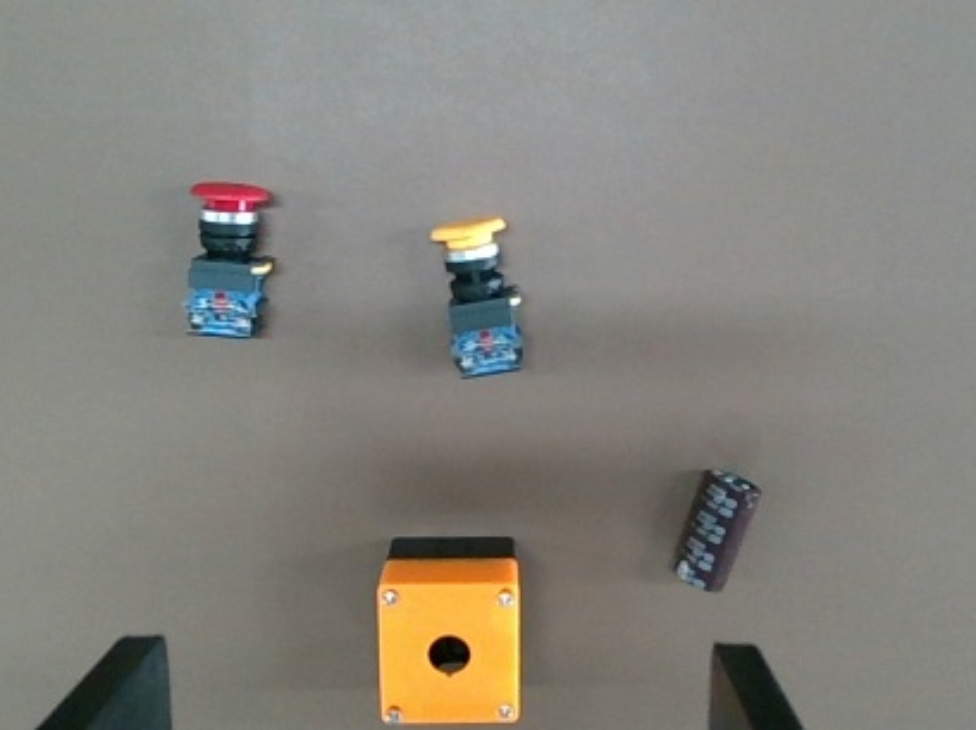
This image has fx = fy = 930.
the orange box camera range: 467 mm
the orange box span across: 70 mm
